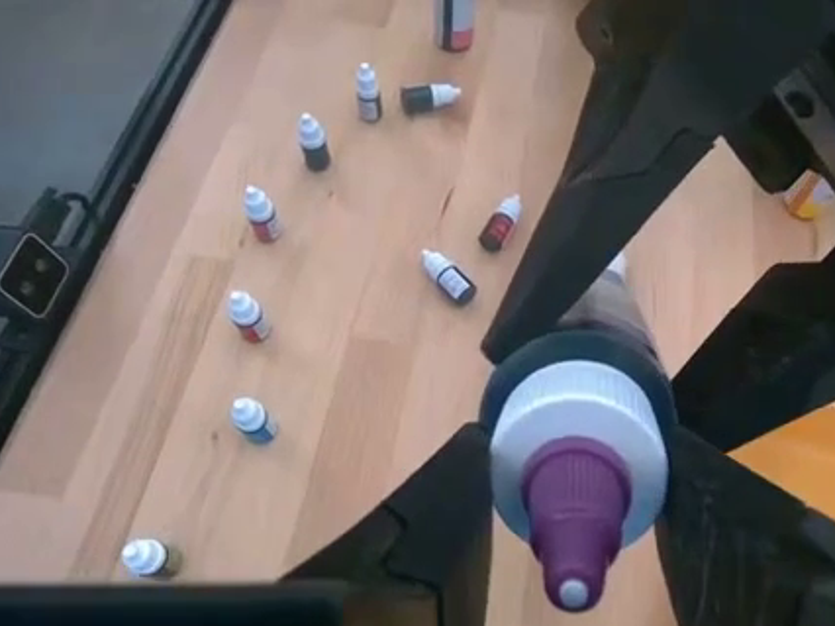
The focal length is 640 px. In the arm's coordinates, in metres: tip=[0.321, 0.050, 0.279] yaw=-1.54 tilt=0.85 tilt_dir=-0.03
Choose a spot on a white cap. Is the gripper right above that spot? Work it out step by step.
White cap: pixel (530, 424)
Where the gripper would land: (558, 458)
Gap right in the image ~ -0.007 m
Gap up in the image ~ -0.002 m
Image right, in the arm's axes = (cos(yaw), sin(yaw)) = (cos(-1.54), sin(-1.54)) = (0.031, -1.000)
Image up, in the arm's axes = (-sin(yaw), cos(yaw)) = (1.000, 0.031)
Move = gap right * image right + gap up * image up = -0.007 * (0.031, -1.000) + (-0.002) * (1.000, 0.031) = (-0.002, 0.007) m
Target = tip + move = (0.321, 0.050) + (-0.002, 0.007) = (0.319, 0.057) m
Length of the move = sqrt((-0.002)**2 + 0.007**2) = 0.007 m
Lined up (within 0.02 m)? 0.007 < 0.02, so yes
